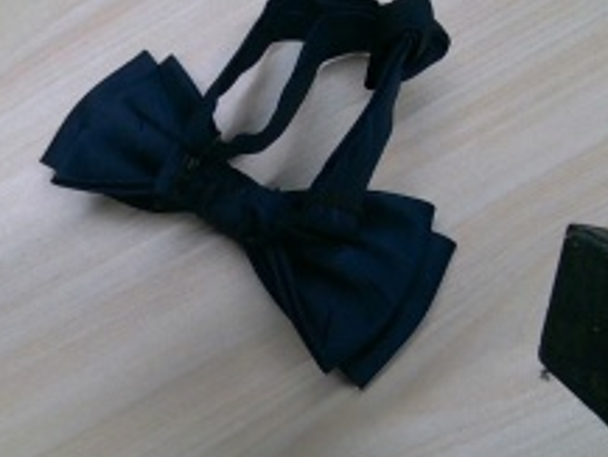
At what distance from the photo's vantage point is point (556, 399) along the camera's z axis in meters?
0.174

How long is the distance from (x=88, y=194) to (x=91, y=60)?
0.150 ft

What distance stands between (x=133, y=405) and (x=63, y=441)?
23mm

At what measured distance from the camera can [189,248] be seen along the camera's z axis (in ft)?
0.589

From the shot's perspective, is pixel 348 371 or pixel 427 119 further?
pixel 427 119

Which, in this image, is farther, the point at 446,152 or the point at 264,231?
the point at 446,152

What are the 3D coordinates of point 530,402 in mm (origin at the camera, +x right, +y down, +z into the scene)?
(60, 47, 174)

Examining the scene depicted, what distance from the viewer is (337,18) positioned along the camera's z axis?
0.180 meters

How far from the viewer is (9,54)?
0.629ft

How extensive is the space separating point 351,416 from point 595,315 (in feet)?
0.305

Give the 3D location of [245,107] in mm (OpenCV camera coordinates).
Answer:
(-19, -38, 191)

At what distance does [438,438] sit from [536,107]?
100mm

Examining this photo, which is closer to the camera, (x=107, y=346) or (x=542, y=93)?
(x=107, y=346)

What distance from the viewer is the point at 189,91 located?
181 mm

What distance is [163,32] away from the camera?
19.5 centimetres

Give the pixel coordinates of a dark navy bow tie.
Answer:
(270, 214)

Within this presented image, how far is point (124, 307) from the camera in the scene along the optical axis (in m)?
0.175

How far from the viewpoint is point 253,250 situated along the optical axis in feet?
0.556
